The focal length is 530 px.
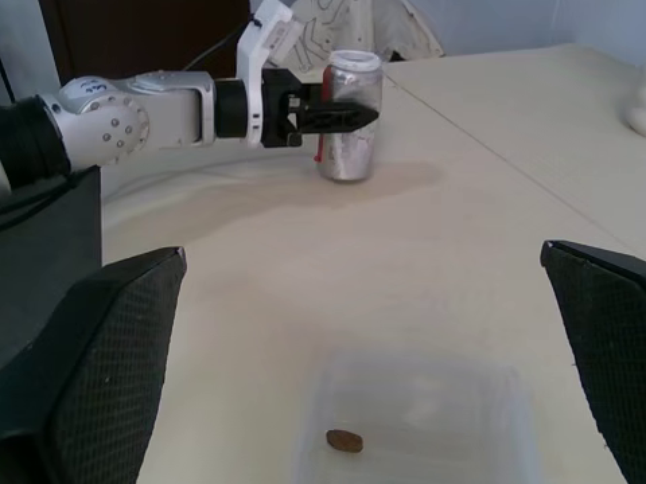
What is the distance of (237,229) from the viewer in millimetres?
440

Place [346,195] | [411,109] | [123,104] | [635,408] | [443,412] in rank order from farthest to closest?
[411,109], [346,195], [123,104], [443,412], [635,408]

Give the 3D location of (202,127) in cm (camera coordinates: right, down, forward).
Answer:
(-9.5, -9.1, 41.6)

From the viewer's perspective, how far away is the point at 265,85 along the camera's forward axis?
41.3 centimetres

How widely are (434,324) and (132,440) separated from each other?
0.290m

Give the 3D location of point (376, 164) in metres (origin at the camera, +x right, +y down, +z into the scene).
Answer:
(0.053, -0.078, 0.531)

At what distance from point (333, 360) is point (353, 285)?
74mm

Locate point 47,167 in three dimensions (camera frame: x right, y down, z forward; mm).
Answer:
(-184, -50, 353)

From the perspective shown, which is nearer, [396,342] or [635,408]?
[635,408]

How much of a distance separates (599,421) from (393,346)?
0.814 feet

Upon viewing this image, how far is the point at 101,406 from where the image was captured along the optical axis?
6.7 centimetres

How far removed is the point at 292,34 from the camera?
0.400 m

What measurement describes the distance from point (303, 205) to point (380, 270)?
11.0 centimetres

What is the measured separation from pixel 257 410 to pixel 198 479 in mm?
46

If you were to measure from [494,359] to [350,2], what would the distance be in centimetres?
131.8

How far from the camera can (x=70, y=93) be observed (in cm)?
35.9

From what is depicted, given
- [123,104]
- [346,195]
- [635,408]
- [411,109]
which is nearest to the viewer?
[635,408]

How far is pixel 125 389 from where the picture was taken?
74mm

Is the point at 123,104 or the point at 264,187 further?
the point at 264,187

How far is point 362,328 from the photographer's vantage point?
0.346 m

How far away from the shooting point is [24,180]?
13.77 inches

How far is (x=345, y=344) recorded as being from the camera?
13.10 inches

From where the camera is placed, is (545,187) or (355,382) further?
(545,187)
